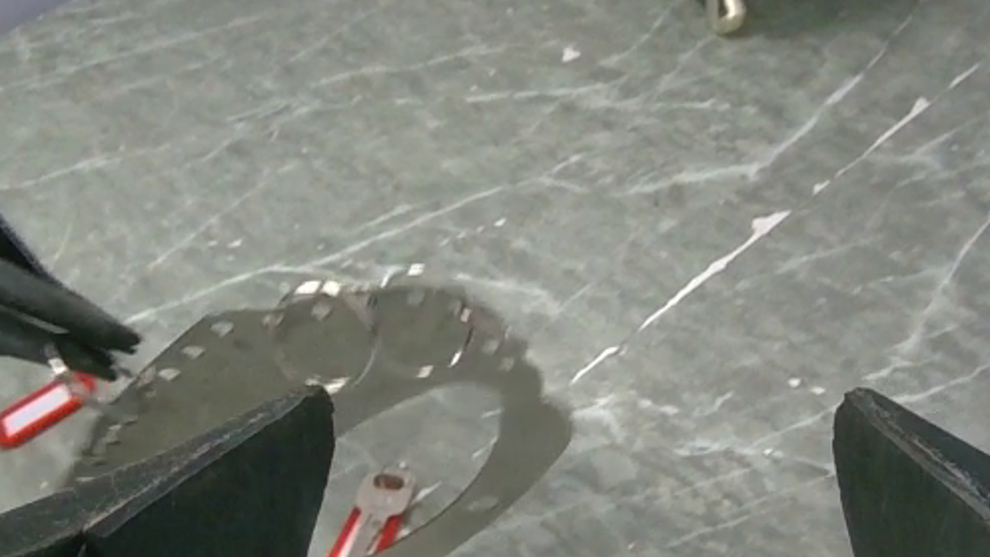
Operator: If the image gets a direction arrow showing which way the red-tagged key located at (50, 402) must move to reach the gripper, does it point right or left?
Robot: right
Operator: Which way, left or right, is the wrong direction to pan the camera to centre the red-tagged key located at (50, 402)?
Robot: right
